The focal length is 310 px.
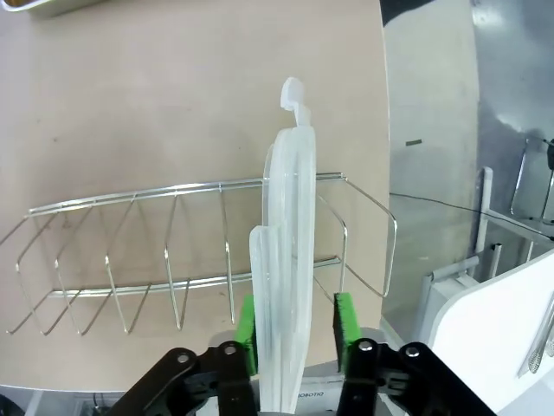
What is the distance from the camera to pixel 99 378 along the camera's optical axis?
30.1cm

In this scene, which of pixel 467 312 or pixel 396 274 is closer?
pixel 467 312

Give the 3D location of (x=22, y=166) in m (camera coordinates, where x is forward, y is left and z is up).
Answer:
(0.217, 0.232, 0.044)

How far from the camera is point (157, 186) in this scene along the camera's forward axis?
0.25 meters

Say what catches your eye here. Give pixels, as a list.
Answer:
- clear plastic lid [287,261]

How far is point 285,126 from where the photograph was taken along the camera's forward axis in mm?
259

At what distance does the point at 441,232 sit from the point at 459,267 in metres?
0.31

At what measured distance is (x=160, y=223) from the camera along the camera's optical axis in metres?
0.26

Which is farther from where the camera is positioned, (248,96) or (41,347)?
(41,347)

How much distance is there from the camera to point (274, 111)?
0.832 ft

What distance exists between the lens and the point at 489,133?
135.6 centimetres

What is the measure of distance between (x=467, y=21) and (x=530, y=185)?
110.2cm

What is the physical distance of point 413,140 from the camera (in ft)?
4.16

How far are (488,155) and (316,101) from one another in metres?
1.60

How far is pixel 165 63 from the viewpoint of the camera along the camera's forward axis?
0.729 feet

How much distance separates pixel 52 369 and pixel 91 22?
386 mm

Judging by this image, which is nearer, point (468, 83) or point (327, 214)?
point (327, 214)

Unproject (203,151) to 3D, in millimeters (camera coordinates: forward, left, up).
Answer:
(252, 61, 53)
